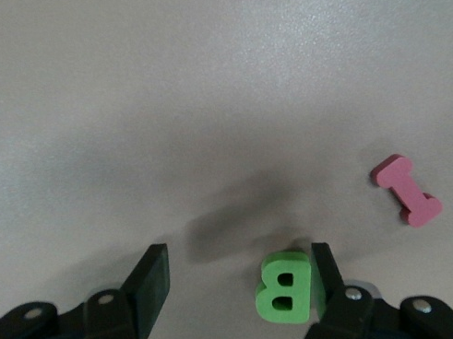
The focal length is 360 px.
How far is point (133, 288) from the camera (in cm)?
11.9
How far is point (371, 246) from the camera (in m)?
0.17
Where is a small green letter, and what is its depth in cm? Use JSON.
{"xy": [282, 300], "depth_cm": 16.7}
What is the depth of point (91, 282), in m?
0.17
